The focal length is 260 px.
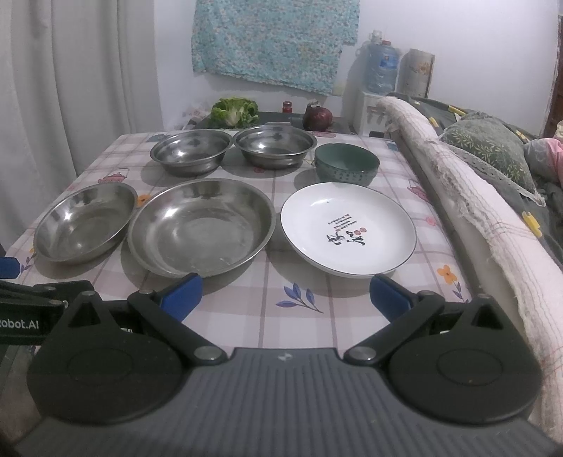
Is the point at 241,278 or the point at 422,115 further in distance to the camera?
the point at 422,115

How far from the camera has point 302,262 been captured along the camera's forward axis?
32.1cm

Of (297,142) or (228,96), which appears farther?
(228,96)

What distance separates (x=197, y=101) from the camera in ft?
7.021

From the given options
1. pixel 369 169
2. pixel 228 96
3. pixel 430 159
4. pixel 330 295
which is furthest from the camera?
pixel 228 96

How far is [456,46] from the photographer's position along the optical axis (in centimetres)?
154.6

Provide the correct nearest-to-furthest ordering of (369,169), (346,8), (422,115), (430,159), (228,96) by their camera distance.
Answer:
(369,169) < (430,159) < (422,115) < (346,8) < (228,96)

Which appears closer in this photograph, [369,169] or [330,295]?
[330,295]

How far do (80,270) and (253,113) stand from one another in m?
0.732

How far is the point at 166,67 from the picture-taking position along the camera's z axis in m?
1.582

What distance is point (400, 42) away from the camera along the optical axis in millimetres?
1637

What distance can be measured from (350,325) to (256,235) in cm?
16.7

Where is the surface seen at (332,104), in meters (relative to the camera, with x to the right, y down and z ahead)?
(0.408, -0.955, 2.127)

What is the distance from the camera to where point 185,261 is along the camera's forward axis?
310 mm

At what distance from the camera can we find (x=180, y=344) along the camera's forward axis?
57 mm

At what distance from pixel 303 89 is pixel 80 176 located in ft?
6.440

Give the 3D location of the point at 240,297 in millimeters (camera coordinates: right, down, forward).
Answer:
(-50, 92, 277)

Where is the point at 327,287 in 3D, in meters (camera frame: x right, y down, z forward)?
(0.048, 0.084, 0.291)

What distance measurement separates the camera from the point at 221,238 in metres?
0.348

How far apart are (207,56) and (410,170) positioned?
6.826 feet

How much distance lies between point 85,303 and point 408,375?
98mm

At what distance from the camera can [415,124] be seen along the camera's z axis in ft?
2.055

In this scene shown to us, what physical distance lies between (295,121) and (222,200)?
61.3 centimetres
